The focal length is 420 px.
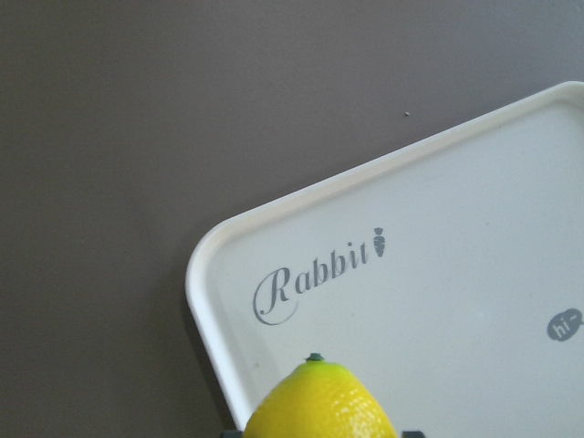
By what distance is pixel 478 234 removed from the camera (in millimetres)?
268

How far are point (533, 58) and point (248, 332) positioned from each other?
273mm

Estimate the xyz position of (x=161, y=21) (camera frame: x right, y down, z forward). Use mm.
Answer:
(-79, -120, 254)

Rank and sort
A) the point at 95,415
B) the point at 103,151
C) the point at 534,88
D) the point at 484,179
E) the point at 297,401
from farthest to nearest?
1. the point at 534,88
2. the point at 484,179
3. the point at 103,151
4. the point at 95,415
5. the point at 297,401

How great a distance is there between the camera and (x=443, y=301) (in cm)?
25.5

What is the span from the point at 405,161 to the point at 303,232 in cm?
8.1

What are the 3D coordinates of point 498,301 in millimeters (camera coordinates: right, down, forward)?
(127, 50, 262)

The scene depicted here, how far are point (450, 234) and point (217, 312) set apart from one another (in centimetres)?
14.9

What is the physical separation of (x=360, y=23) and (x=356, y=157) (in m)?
0.09

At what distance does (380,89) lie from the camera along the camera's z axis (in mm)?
274

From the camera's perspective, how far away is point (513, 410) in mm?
251

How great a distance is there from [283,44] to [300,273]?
0.14 m

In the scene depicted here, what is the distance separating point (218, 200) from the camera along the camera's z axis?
0.791 ft

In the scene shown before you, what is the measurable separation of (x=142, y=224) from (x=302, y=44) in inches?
5.87

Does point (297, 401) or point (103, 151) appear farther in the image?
point (103, 151)

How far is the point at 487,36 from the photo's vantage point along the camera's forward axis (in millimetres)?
298

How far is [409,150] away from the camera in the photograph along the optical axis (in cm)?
26.1

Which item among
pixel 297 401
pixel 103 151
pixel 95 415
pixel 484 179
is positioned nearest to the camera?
pixel 297 401

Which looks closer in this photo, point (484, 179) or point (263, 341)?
point (263, 341)

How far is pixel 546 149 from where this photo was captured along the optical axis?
289 mm

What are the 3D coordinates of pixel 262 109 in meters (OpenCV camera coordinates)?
(-0.018, -0.068, 0.256)

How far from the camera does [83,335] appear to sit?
215 mm

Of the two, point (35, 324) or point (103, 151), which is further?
point (103, 151)
